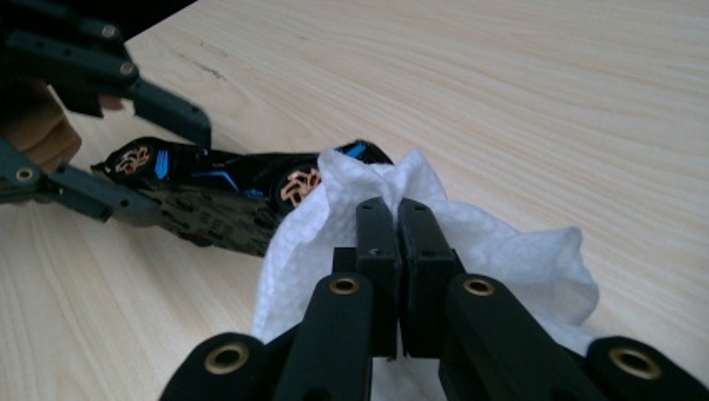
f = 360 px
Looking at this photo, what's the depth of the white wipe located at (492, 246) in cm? 10.8
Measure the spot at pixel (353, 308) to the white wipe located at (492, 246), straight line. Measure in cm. 6.1
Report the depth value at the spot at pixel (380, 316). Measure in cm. 7.6
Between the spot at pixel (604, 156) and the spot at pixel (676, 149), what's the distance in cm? 3.2
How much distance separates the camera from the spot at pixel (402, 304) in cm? 8.0
